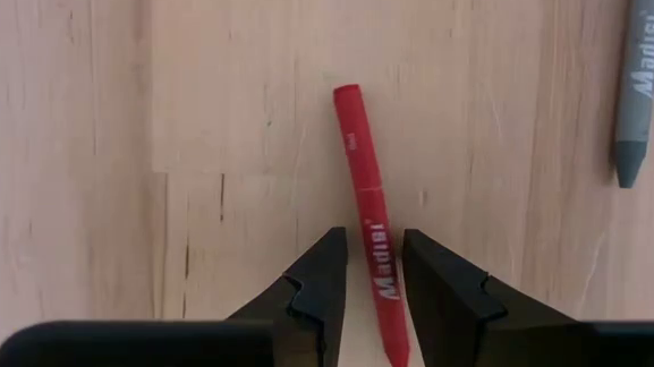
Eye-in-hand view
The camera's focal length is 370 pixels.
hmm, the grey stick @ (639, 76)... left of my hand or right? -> right
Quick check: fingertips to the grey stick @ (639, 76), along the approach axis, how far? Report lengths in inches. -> around 0.3 in
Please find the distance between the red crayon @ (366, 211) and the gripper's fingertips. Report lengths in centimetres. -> around 1.7 cm
